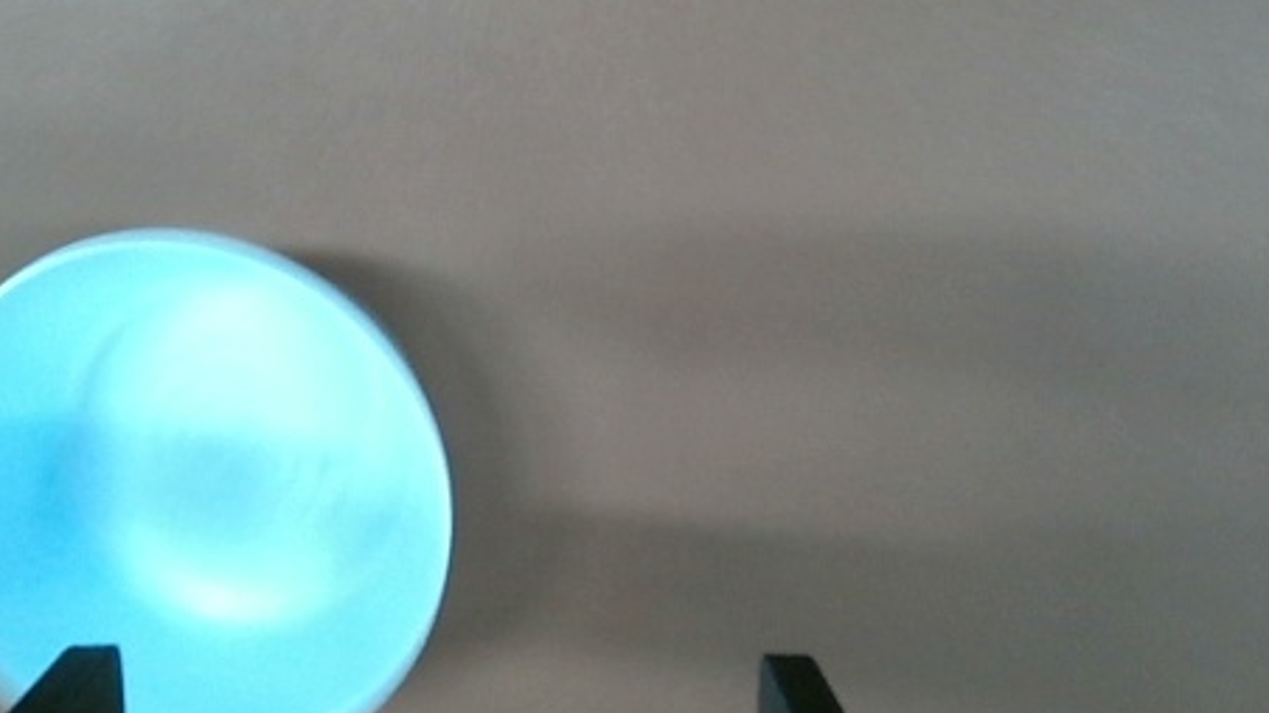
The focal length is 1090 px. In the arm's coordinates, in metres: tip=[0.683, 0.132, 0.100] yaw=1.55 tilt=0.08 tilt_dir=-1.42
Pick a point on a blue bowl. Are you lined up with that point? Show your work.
Blue bowl: at (175, 458)
Going straight down, the gripper lands at: (509, 468)
Error right in the image ≈ -0.084 m
Error up in the image ≈ 0.002 m
Image right, in the arm's axes = (cos(yaw), sin(yaw)) = (cos(1.55), sin(1.55)) = (0.021, 1.000)
Image up, in the arm's axes = (-sin(yaw), cos(yaw)) = (-1.000, 0.021)
Move = error right * image right + error up * image up = -0.084 * (0.021, 1.000) + 0.002 * (-1.000, 0.021) = (-0.004, -0.084) m
Goal = tip + move = (0.683, 0.132) + (-0.004, -0.084) = (0.679, 0.048) m
Length of the move = sqrt((-0.004)^2 + (-0.084)^2) = 0.084 m
Lined up (within 0.02 m)? 0.084 >= 0.02, so no
